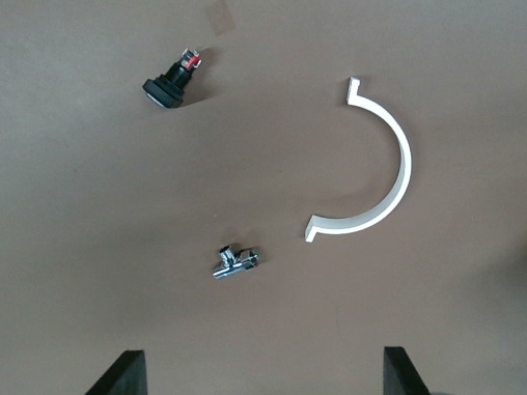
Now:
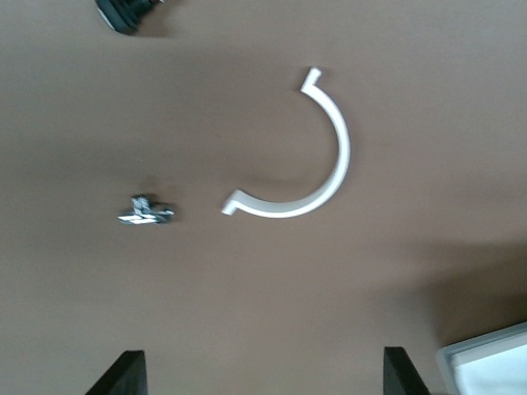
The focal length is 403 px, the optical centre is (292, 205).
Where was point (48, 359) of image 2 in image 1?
out of view
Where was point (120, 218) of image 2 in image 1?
[213, 274]
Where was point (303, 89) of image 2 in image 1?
[348, 102]
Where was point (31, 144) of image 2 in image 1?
[118, 231]
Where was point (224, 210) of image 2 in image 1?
[306, 239]
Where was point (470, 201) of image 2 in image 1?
out of view
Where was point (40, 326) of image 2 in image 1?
[167, 393]
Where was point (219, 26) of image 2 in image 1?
[253, 71]
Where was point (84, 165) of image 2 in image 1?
[168, 235]
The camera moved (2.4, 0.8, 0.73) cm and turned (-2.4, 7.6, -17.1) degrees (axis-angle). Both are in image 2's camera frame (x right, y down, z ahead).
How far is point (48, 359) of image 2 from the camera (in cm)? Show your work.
In image 1: out of view, so can't triangulate
Depth: about 62.6 cm
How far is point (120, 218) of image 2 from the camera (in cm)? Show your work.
In image 1: (213, 274)
Lens distortion: small
Corrected for the turn = (213, 274) rotated by (2.4, -7.6, 17.1) degrees = (142, 224)
Parallax in x = 142 - 120 = 22 px
Pixels from centre = 142 - 292 = -150 px
Depth = (focal length * move right - pixels from centre * move ahead) / parallax = (403 * 2.4 - (-150) * 0.73) / 22 = (967.2 - (-109.5)) / 22 = 1076.7 / 22 = 48.9 cm
